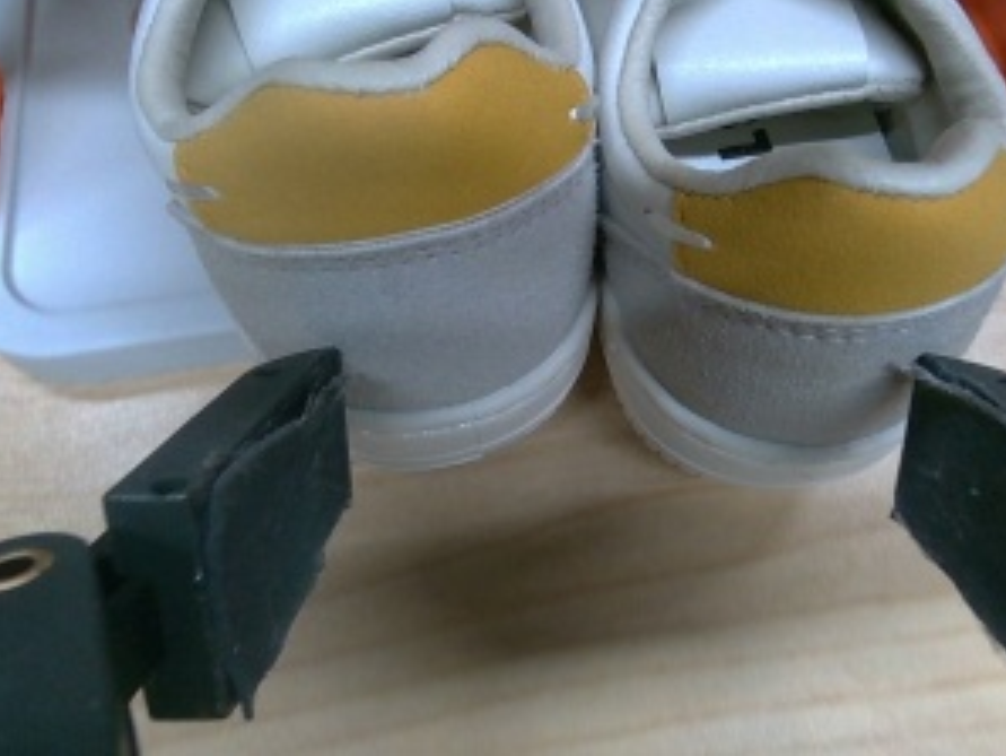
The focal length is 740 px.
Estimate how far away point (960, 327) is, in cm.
8.6
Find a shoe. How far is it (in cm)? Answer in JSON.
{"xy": [364, 72], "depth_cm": 6.6}
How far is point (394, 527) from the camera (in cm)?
13.8
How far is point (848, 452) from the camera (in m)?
0.099
